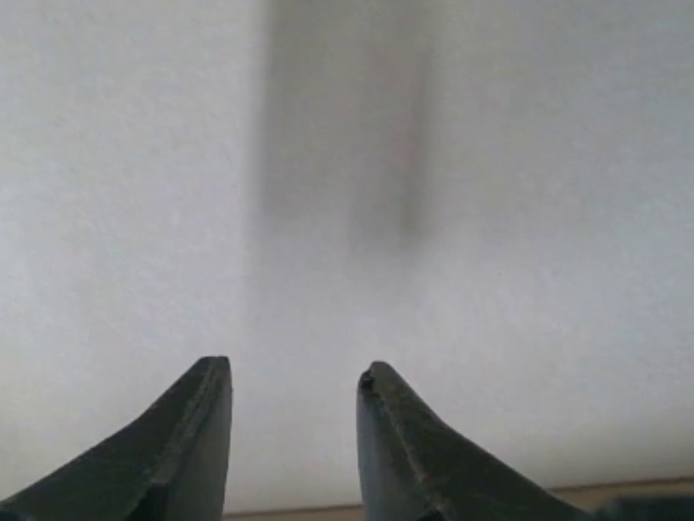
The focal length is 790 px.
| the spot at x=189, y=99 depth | 16.7 cm. |
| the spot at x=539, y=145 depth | 16.2 cm. |
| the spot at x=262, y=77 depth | 16.3 cm. |
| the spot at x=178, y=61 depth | 16.3 cm. |
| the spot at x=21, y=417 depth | 21.7 cm. |
